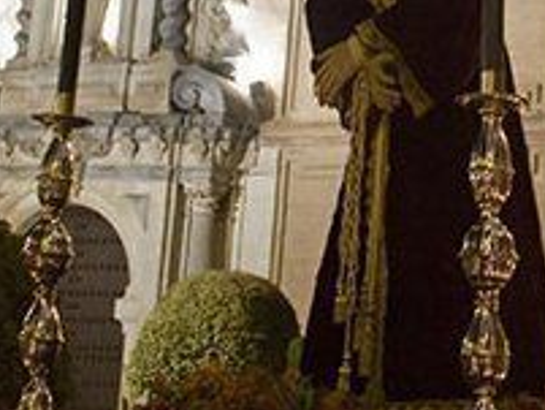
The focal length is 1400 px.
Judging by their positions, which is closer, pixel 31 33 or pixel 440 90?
pixel 440 90

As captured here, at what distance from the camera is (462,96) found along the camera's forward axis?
4.51 m

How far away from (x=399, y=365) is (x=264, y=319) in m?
11.4

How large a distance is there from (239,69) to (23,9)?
3.47 m

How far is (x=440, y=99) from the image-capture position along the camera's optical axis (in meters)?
4.95

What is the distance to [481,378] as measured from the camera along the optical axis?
3809 millimetres

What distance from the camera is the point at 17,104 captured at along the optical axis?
64.8 ft

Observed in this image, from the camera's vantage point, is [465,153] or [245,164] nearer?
[465,153]

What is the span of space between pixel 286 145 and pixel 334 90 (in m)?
13.3

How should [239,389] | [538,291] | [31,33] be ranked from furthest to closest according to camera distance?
[31,33] > [538,291] > [239,389]

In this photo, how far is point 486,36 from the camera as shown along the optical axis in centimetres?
405

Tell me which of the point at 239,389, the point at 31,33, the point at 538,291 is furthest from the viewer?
the point at 31,33

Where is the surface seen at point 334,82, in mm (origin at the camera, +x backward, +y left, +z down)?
(-5066, -226, -440)

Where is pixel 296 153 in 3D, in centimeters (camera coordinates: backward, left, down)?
(-1834, -33, -67)

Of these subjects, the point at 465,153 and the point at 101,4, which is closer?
the point at 465,153

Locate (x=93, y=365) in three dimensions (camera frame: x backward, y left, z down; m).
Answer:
(-19.30, 2.38, 2.15)

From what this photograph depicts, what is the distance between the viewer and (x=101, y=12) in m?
20.1

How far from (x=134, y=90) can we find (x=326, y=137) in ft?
9.03

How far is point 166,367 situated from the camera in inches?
622

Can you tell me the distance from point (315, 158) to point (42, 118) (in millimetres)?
13509

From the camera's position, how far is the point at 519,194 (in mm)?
5170

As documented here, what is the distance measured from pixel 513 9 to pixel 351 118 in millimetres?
12846

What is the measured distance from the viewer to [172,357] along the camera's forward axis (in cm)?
1591
